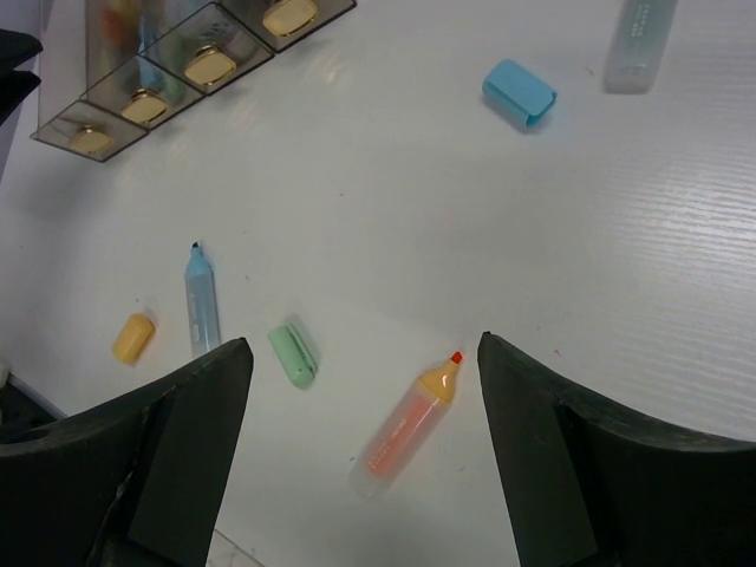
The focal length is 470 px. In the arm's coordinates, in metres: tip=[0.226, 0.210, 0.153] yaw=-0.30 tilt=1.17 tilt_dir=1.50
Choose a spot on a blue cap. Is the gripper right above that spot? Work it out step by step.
Blue cap: pixel (513, 88)
Going straight down, the gripper lands at: (485, 368)
Offset right in the image: about 0.034 m
Offset up in the image: about 0.150 m
Image right, in the arm's axes = (cos(yaw), sin(yaw)) = (cos(-0.30), sin(-0.30)) = (0.955, -0.296)
Image up, in the arm's axes = (-sin(yaw), cos(yaw)) = (0.296, 0.955)
Move = offset right * image right + offset up * image up = 0.034 * (0.955, -0.296) + 0.150 * (0.296, 0.955) = (0.077, 0.133) m
New position = tip + move = (0.226, 0.210) + (0.077, 0.133) = (0.303, 0.343) m
Distance to move = sqrt(0.077^2 + 0.133^2) = 0.154 m
Lined up (within 0.02 m)? 0.154 >= 0.02, so no
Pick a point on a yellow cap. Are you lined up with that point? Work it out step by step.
Yellow cap: pixel (137, 331)
Going straight down, the gripper lands at: (485, 368)
Offset right in the image: about -0.286 m
Offset up in the image: about 0.041 m
Image right, in the arm's axes = (cos(yaw), sin(yaw)) = (cos(-0.30), sin(-0.30)) = (0.955, -0.296)
Image up, in the arm's axes = (-sin(yaw), cos(yaw)) = (0.296, 0.955)
Move = offset right * image right + offset up * image up = -0.286 * (0.955, -0.296) + 0.041 * (0.296, 0.955) = (-0.261, 0.124) m
New position = tip + move = (0.226, 0.210) + (-0.261, 0.124) = (-0.035, 0.334) m
Distance to move = sqrt((-0.261)^2 + 0.124^2) = 0.289 m
Lined up (within 0.02 m)? 0.289 >= 0.02, so no
